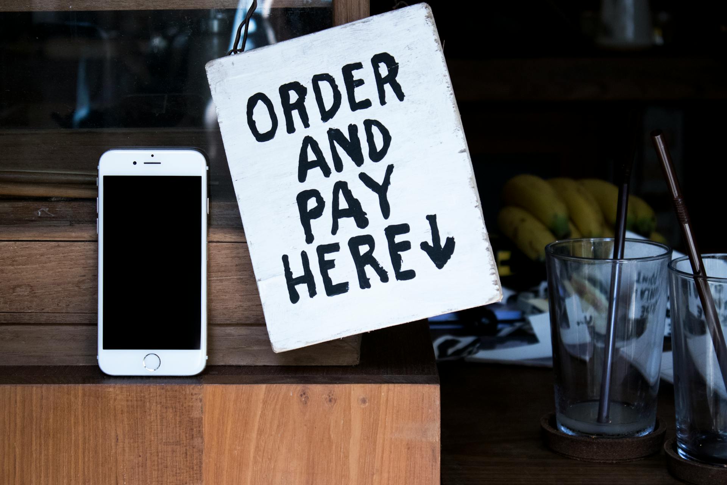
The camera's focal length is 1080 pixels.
the white smartphone @ 152,262 depth value (millimetres)	672
the white smartphone @ 152,262 → the round coaster @ 599,444 length (millimetres)	315
depth reading for the round coaster @ 599,444 (millimetres)	717
the brown straw @ 616,275 camera range (millimetres)	705
the clear glass tumbler @ 589,333 depth (from camera) (millimetres)	717
the surface at 467,264 depth (millimetres)	638
camera depth of the surface at 621,295 (millimetres)	706
